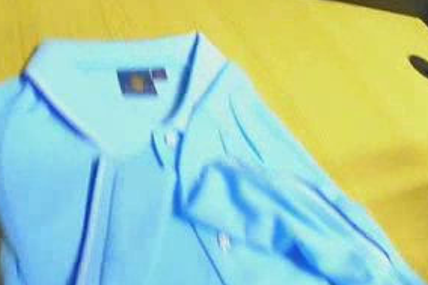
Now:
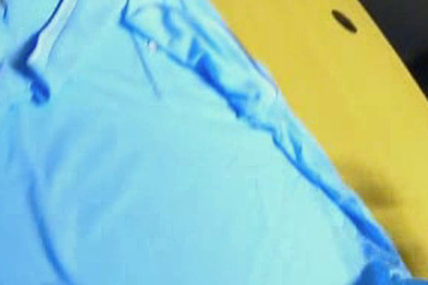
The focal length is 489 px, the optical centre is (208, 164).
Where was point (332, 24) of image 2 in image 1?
[410, 75]
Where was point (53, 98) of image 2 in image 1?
out of view
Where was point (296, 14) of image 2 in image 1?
[366, 72]
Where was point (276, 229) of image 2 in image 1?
out of view
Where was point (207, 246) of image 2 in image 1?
out of view
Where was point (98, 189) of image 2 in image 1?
out of view
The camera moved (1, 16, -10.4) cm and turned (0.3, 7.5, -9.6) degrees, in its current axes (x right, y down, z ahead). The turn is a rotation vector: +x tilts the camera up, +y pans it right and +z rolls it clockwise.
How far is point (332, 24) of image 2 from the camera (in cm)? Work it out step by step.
Same point in image 1: (410, 75)
Lens distortion: too large to triangulate
Depth ≈ 69.3 cm
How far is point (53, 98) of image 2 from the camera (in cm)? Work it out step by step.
Same point in image 1: out of view, so can't triangulate
Depth ≈ 30.6 cm
